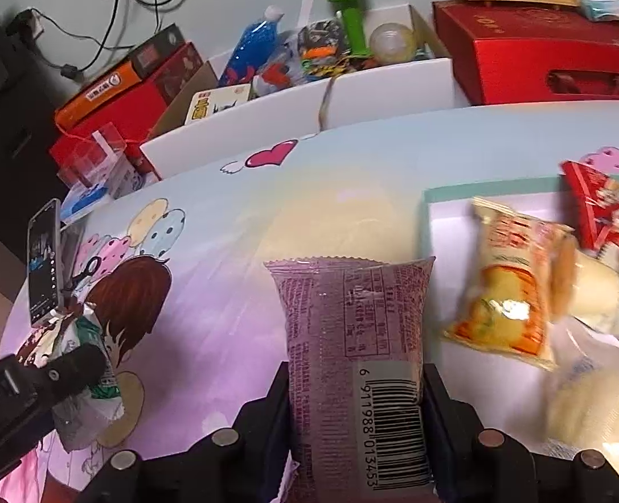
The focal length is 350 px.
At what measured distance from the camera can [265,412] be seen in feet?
0.282

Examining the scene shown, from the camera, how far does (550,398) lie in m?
0.139

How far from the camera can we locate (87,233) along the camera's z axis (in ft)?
1.393

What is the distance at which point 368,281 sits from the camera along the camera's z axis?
11.0 centimetres

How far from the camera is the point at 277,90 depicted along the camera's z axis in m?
0.508

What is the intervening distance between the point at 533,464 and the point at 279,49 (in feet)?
2.152

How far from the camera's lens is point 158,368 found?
240 mm

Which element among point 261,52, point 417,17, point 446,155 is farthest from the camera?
point 261,52

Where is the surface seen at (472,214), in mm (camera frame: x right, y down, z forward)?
(114, -28, 226)

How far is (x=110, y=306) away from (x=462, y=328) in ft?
1.020

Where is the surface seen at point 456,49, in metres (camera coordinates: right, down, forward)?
(0.194, -0.291, 0.402)

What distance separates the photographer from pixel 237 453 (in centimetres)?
7.0

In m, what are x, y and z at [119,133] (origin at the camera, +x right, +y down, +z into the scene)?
(-0.344, -0.214, 0.537)

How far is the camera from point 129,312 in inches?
11.41

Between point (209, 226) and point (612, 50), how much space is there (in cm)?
53.8

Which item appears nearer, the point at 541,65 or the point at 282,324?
the point at 282,324

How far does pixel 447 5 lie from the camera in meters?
0.438

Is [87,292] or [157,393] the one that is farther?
[87,292]

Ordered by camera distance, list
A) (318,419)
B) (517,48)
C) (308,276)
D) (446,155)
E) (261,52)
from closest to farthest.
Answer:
1. (318,419)
2. (308,276)
3. (446,155)
4. (517,48)
5. (261,52)

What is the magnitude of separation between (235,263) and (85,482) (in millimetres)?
233

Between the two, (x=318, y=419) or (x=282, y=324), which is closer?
(x=318, y=419)

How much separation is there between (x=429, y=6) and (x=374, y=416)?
2.205 feet

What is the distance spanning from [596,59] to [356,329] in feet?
1.575
